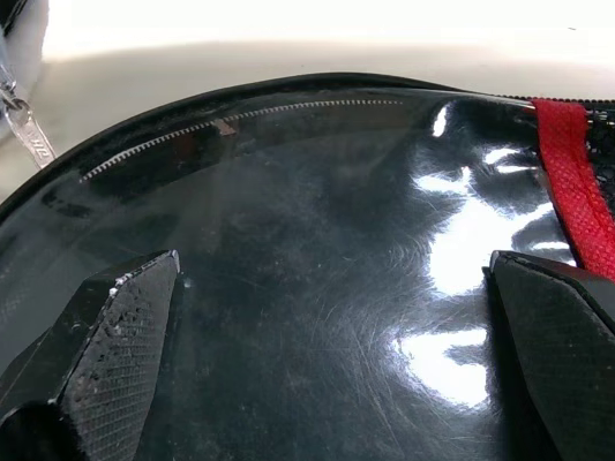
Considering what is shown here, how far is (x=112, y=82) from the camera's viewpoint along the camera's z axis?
0.562 feet

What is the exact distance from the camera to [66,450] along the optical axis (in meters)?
0.06

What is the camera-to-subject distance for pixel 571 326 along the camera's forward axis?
0.07 m

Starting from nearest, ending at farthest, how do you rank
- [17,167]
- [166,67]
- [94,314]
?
[94,314], [17,167], [166,67]

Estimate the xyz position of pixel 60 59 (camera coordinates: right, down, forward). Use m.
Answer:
(-0.101, -0.070, 0.182)

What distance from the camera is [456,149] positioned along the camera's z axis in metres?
0.12

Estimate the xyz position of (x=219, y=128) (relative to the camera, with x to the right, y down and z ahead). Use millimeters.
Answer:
(-25, -29, 129)

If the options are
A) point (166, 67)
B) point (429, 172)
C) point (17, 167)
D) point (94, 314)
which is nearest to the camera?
point (94, 314)

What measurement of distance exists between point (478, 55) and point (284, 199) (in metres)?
0.10

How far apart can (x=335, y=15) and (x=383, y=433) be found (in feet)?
0.54

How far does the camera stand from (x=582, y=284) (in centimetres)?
7.5

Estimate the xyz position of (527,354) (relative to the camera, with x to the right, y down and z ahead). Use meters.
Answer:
(0.042, 0.024, 0.087)

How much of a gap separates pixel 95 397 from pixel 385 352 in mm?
57

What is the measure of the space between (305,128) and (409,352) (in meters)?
0.07

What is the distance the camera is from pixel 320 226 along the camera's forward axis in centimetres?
11.4

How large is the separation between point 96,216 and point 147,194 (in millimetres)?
14

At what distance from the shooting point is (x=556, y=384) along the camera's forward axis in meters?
0.08

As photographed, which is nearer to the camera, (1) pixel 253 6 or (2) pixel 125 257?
(2) pixel 125 257

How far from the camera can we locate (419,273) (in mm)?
106

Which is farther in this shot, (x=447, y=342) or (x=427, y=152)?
(x=427, y=152)

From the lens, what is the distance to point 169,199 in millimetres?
121

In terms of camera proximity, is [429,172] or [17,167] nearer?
[429,172]

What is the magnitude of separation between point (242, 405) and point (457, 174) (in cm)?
7.8
